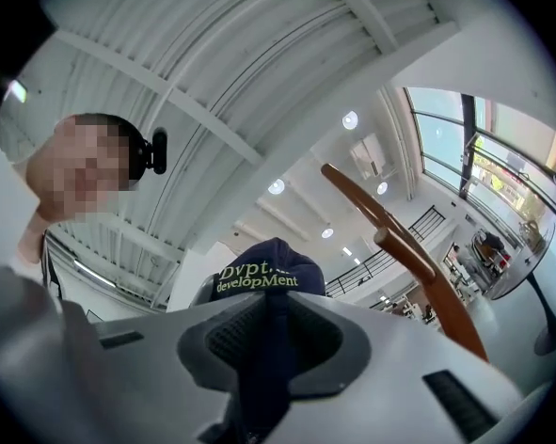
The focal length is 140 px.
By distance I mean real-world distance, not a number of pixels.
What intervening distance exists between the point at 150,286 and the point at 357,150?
23.993 feet

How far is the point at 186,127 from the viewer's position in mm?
1111

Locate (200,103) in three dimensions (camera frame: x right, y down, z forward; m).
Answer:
(-0.715, -1.123, 1.004)

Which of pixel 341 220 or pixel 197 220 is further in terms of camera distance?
pixel 341 220

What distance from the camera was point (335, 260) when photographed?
24.051ft

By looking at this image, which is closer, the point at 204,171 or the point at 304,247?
the point at 204,171

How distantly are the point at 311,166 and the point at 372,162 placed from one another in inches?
82.05

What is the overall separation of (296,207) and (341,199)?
2104 mm

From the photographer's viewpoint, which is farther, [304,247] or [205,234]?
[304,247]

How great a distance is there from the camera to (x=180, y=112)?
1000 millimetres

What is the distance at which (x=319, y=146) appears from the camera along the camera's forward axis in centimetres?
438.7

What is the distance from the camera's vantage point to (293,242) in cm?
796.9

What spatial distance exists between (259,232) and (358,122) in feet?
20.341

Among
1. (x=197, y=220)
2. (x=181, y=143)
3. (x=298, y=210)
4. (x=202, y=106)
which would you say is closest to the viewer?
(x=202, y=106)

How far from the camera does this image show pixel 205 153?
1.331m

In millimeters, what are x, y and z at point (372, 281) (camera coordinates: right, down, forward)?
(3838, 2408, 4966)

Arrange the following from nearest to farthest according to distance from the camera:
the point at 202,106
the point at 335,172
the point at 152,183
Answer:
the point at 335,172 → the point at 202,106 → the point at 152,183

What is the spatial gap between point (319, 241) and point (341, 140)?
16.929 ft

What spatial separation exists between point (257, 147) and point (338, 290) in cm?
703.4

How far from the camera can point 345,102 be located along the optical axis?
0.991 metres

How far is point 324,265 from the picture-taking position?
742.7 cm

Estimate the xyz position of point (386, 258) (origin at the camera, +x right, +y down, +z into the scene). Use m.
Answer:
(4.576, 1.513, 5.128)

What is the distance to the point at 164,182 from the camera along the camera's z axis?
4.603 feet
